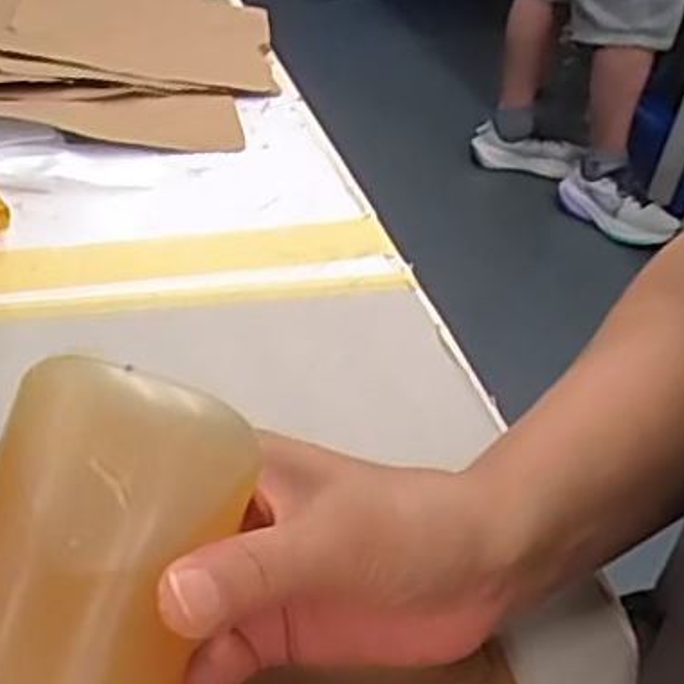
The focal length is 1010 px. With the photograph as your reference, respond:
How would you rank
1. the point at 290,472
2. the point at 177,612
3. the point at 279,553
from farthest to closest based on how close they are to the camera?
the point at 290,472, the point at 279,553, the point at 177,612

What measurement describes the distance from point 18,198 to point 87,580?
0.375 metres

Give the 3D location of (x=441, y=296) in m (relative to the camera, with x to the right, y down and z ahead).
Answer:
(0.207, -0.096, 2.204)

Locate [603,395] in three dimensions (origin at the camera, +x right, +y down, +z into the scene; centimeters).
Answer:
(8.6, 1.8, 34.8)

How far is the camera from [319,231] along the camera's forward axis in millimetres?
552

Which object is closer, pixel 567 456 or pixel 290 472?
pixel 290 472

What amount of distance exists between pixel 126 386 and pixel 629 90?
227.5cm

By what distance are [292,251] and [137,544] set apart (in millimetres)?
322

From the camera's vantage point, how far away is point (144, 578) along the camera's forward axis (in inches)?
8.98

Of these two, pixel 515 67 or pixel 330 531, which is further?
pixel 515 67

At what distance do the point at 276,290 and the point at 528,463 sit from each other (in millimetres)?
213

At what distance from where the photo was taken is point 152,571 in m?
0.229

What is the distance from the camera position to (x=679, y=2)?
2147 millimetres

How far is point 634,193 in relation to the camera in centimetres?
241.7

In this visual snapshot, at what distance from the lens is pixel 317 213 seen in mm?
568

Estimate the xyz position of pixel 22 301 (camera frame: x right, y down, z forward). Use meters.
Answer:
(-0.151, -0.019, 0.461)

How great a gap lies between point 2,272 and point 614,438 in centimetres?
30.6

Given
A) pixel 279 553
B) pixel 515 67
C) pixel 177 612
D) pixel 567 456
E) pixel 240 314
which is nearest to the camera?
pixel 177 612

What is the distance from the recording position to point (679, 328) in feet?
1.192

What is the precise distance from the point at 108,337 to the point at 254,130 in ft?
0.809

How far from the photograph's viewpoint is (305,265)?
1.711 feet

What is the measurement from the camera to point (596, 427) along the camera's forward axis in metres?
0.336
